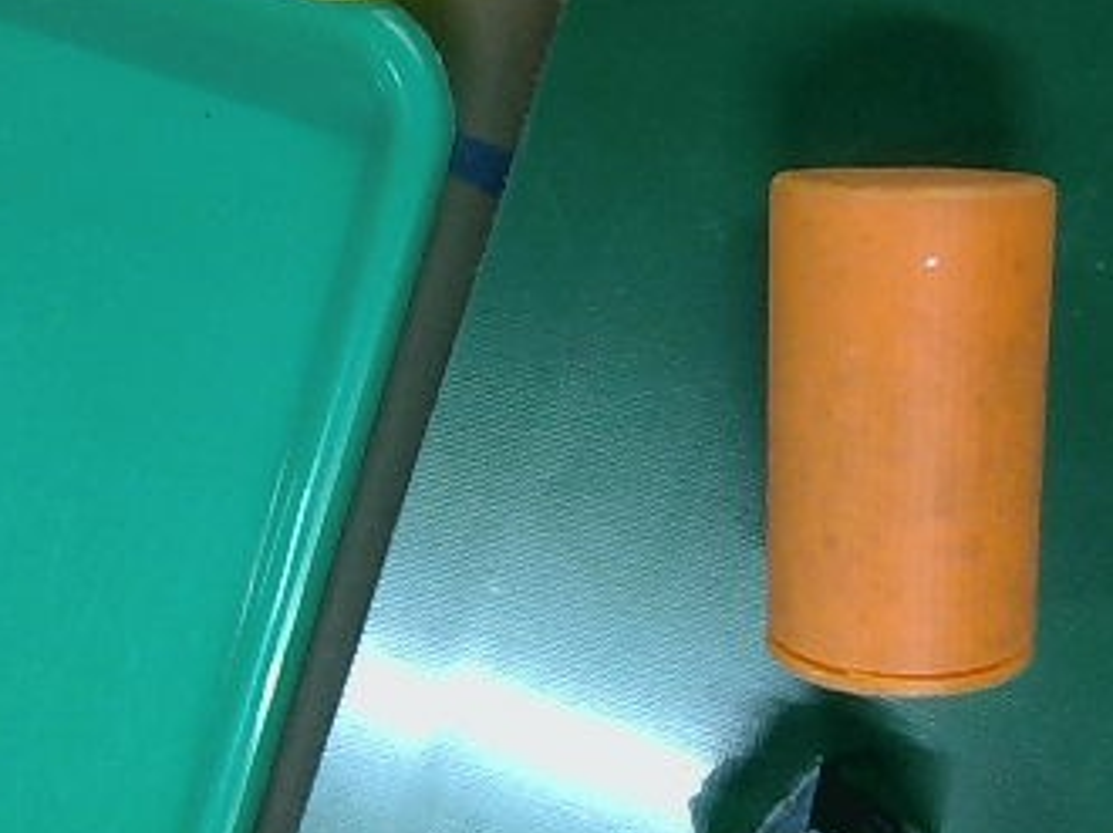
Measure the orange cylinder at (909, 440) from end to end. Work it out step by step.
True span ≈ 8.0 cm
Opposite edges: (907, 693), (912, 170)
Apparent span = √((912 − 907)² + (693 − 170)²) = 523 px
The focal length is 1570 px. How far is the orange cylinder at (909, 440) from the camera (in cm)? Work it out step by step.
Distance = focal length × true span / apparent span = 1570 × 8.0 / 523 = 24.0 cm
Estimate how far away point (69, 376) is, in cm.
34.5
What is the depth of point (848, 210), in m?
0.228
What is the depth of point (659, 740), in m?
0.292
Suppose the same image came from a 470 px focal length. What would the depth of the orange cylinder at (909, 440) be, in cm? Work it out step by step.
Distance = focal length × true span / apparent span = 470 × 8.0 / 523 = 7.2 cm
